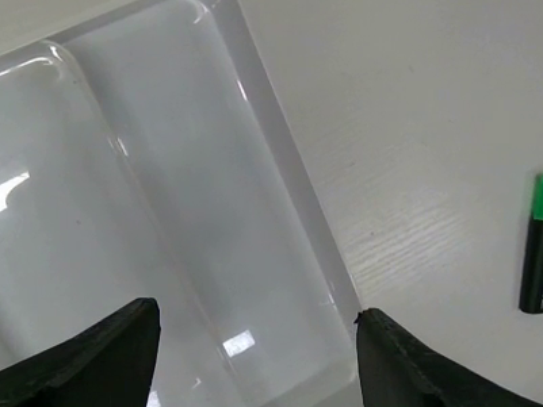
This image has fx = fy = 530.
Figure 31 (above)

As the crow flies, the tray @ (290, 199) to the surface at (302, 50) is 0.087 m.
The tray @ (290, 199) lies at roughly 0.326 m from the camera.
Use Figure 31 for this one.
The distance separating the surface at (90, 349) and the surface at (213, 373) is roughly 0.227 m.
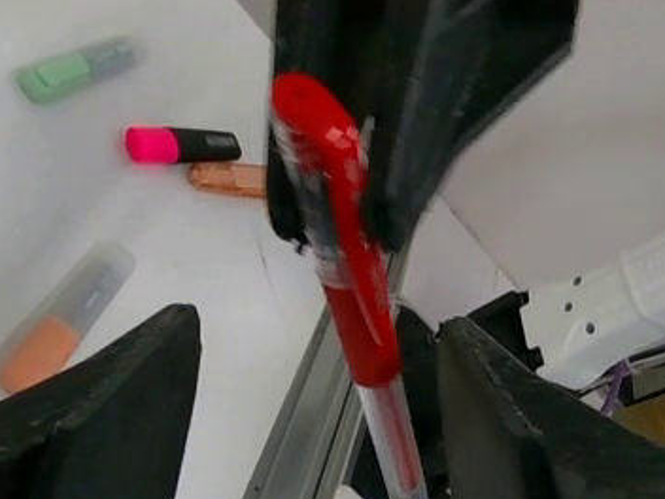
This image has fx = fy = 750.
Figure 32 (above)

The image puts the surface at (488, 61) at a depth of 0.146 m.
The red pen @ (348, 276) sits 0.118 m from the camera.
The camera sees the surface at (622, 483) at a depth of 0.065 m.
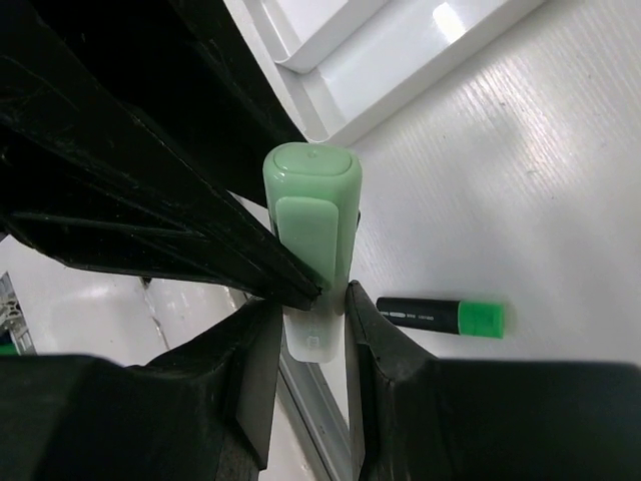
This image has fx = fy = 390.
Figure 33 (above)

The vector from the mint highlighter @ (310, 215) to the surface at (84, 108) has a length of 0.050 m.
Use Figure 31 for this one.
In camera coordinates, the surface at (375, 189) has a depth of 0.348 m.
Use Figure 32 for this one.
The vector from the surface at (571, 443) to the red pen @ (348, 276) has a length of 0.047 m.
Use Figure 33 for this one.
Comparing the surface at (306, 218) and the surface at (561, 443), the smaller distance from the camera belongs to the surface at (561, 443).
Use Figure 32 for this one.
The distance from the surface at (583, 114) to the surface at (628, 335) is 0.330 m.
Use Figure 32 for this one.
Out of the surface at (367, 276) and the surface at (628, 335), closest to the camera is the surface at (367, 276).
